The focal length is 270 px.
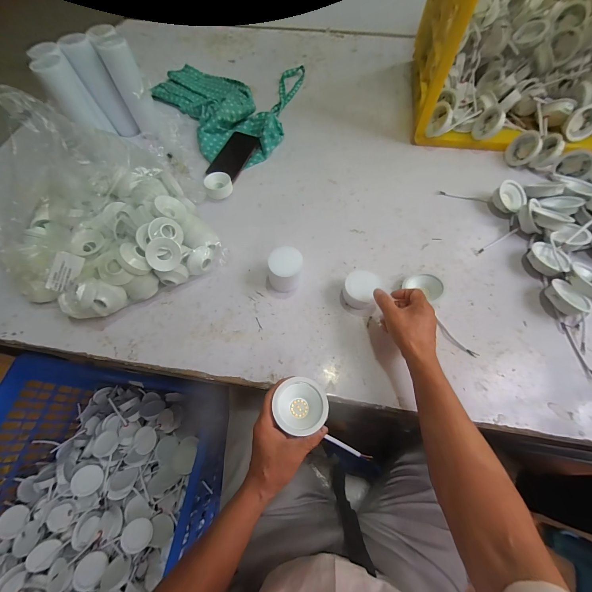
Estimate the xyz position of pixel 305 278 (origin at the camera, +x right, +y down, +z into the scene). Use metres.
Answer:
(0.019, -0.033, 0.526)

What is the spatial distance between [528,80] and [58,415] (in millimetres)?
1711

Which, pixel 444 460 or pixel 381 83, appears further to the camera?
pixel 381 83

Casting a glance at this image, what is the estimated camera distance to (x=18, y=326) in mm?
497

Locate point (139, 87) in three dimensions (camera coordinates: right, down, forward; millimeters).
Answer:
(-357, -476, 620)

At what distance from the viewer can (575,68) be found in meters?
0.649

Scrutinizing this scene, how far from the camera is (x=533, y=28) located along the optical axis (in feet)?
2.213

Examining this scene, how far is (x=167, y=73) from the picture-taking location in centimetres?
82.1

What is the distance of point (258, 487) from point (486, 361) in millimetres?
399

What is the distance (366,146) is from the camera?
68.8cm

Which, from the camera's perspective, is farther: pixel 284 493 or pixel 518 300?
pixel 518 300

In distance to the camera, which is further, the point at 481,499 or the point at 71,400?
the point at 71,400

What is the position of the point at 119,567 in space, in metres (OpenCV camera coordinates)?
(-0.448, 0.690, 0.690)

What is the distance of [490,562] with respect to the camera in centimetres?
26.3

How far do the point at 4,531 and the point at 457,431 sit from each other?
1.177 m

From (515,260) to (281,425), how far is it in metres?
0.549

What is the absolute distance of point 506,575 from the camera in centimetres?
25.2

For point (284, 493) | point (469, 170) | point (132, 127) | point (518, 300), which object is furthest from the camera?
point (132, 127)

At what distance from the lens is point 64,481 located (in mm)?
769

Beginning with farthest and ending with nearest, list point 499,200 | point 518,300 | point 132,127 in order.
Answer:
point 132,127, point 499,200, point 518,300

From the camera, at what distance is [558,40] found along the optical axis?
2.173 feet

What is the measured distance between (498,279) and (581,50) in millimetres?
606

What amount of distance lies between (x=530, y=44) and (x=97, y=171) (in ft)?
3.368
